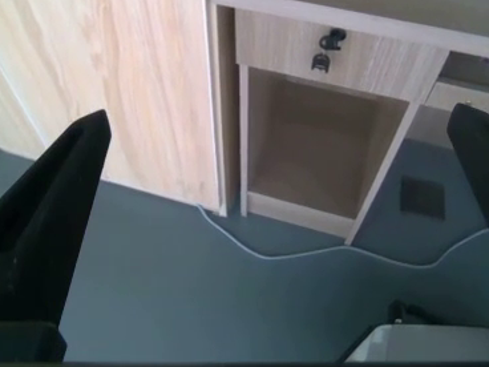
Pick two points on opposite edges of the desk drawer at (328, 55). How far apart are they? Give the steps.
True size ≈ 29.5 cm
Edge pixels: (237, 38), (435, 76)
Size in the image = √((435 − 237)² + (76 − 38)²) = 202 px
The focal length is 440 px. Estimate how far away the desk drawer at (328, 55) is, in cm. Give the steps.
Distance from the camera = focal length × true size ÷ size in the image = 440 × 29.5 ÷ 202 = 64.3 cm
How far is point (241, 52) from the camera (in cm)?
69.4
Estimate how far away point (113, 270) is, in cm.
107.3
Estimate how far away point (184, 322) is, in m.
1.00
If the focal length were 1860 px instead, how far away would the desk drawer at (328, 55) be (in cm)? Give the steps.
Distance from the camera = focal length × true size ÷ size in the image = 1860 × 29.5 ÷ 202 = 271.6 cm
